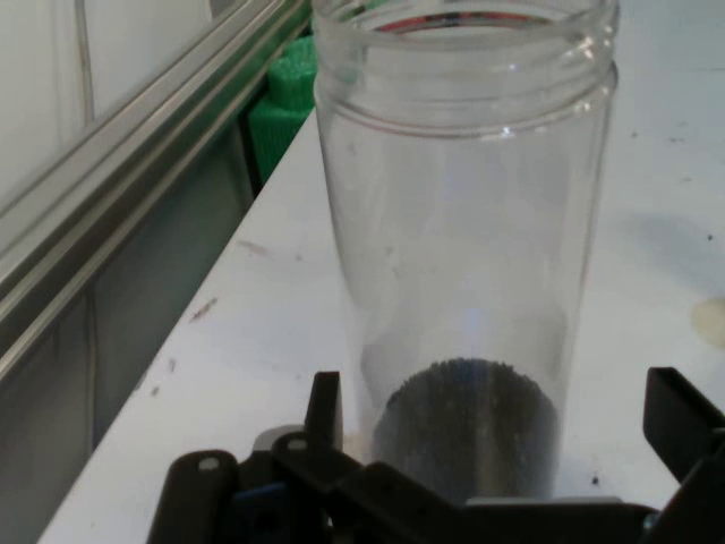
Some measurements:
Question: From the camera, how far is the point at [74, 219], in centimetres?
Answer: 44.8 centimetres.

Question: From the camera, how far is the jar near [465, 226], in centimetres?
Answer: 14.7 centimetres.

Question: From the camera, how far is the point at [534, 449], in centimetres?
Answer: 20.0 centimetres.

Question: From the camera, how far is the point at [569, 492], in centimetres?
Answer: 24.8 centimetres.

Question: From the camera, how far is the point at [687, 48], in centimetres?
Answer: 55.5 centimetres.

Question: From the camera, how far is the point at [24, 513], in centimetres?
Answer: 52.1 centimetres.

